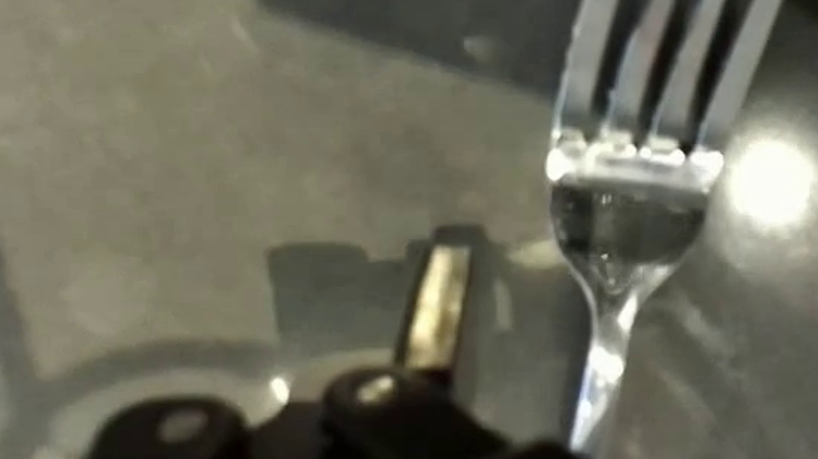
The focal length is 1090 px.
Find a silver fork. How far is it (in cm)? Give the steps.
Position in the image: (634, 162)
Endpoints: (555, 118), (719, 175)
Size in the image = sqrt((719 - 555)^2 + (175 - 118)^2) = 174 px
Real size ≈ 2.6 cm
Depth = focal length * real size / size in the image = 1090 * 2.6 / 174 = 16.3 cm
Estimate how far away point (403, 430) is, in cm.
10.9
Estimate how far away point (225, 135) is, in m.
0.158
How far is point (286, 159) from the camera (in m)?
0.160
